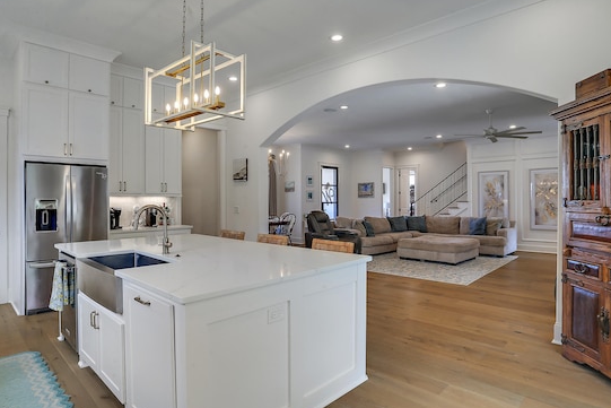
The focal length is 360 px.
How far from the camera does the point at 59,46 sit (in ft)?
12.8

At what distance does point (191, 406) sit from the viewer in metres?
1.58

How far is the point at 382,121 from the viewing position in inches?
312

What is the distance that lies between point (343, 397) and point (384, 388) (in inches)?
12.4

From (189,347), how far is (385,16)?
344 cm

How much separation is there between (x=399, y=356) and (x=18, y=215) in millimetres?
4217

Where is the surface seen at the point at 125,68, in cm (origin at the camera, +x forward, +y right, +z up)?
(478, -245, 185)

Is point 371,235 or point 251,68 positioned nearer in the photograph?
point 251,68

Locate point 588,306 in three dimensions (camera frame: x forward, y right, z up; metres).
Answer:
(2.78, 2.04, -0.74)

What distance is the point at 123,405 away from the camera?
221 centimetres

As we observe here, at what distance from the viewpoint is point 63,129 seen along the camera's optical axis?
159 inches

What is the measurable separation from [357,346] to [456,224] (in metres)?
7.86

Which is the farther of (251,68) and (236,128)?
(236,128)

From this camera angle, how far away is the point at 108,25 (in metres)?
3.59

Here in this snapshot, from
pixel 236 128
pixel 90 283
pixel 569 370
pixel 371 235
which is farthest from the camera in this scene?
pixel 371 235

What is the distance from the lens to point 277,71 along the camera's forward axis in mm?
5080

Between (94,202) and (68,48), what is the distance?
1801 millimetres

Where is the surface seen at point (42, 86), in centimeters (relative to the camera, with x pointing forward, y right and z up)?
(386, -294, 131)

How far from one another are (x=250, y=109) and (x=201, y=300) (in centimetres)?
477

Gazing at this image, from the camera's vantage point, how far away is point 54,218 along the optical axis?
157 inches

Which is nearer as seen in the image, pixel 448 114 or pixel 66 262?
pixel 66 262

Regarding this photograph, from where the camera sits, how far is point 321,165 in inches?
459

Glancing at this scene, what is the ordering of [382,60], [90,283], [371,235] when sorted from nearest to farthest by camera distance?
1. [90,283]
2. [382,60]
3. [371,235]
